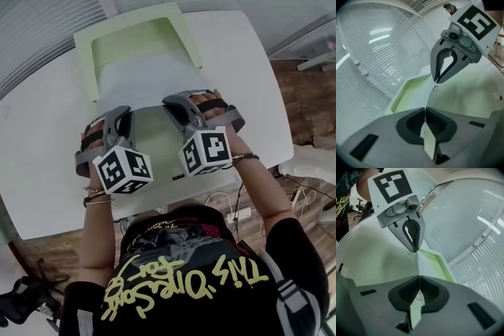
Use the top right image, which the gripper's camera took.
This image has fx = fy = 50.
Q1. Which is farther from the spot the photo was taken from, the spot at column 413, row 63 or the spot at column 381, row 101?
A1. spot at column 413, row 63

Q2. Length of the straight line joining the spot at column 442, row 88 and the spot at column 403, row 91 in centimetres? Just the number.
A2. 24.0

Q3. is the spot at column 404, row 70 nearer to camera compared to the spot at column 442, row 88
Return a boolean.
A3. false

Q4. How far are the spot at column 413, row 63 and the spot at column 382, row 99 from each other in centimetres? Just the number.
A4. 45.1

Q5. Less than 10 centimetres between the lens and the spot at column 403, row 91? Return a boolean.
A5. false

